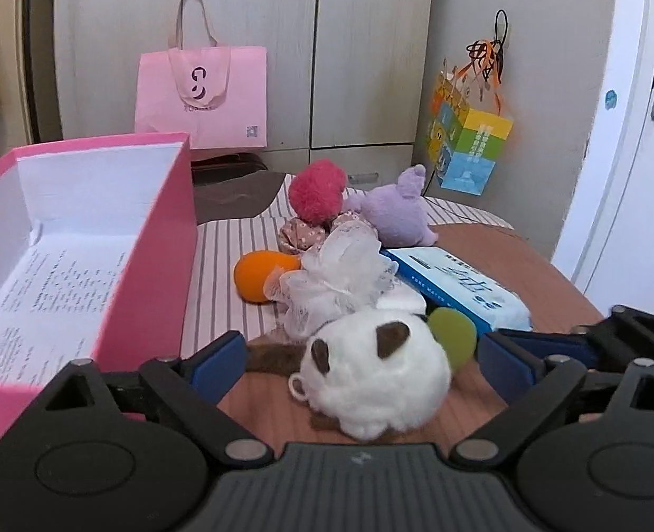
How far off is the table located at (540, 298) from whoever took this picture?
Answer: 33.9 cm.
Who's closer to the camera, pixel (536, 187) or pixel (344, 347)?
Answer: Pixel (344, 347).
What's the camera's distance to pixel (486, 106)?
Answer: 75.2 cm.
From this vantage point, how far off is pixel (177, 42)?
Answer: 81.2 cm.
Guess how far pixel (592, 342) is from the lens.
Answer: 15.4 cm.
Find the real distance, not the image one, between pixel (486, 106) and the table located at (540, 298).
Answer: 57.5 cm.
Where along the depth axis is pixel (206, 140), counting from the camera?
Answer: 83.9 cm.
